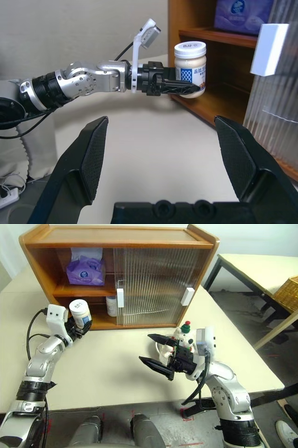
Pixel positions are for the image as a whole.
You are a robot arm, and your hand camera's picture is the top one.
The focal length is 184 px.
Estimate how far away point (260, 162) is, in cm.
6.8
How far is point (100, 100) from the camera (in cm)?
47.8
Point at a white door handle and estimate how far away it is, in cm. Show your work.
Location: (269, 49)
Edges: (256, 45), (281, 52)
Size in the image = √((281 − 256)² + (52 − 45)²) = 26 px
Physical size ≈ 2.8 cm
Depth = focal length × physical size ÷ size in the image = 184 × 2.8 ÷ 26 = 19.8 cm
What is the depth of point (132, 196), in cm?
24.6
